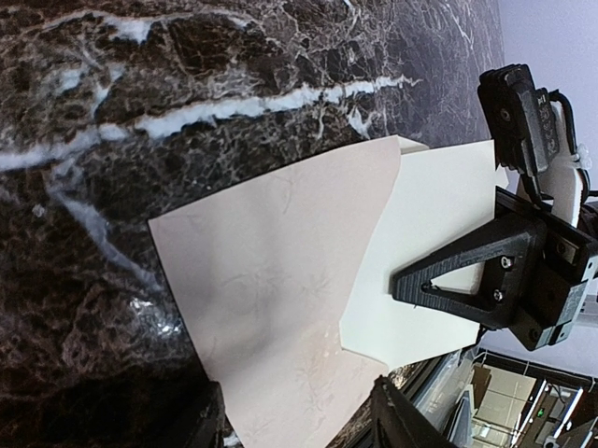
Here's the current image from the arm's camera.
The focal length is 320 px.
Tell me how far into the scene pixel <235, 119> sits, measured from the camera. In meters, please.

0.085 metres

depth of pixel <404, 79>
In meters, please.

0.157 metres

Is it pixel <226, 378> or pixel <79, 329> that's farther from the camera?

Pixel <226, 378>

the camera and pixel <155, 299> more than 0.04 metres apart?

Yes

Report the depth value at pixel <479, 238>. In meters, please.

0.144 metres

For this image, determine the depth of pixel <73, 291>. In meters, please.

0.059 metres

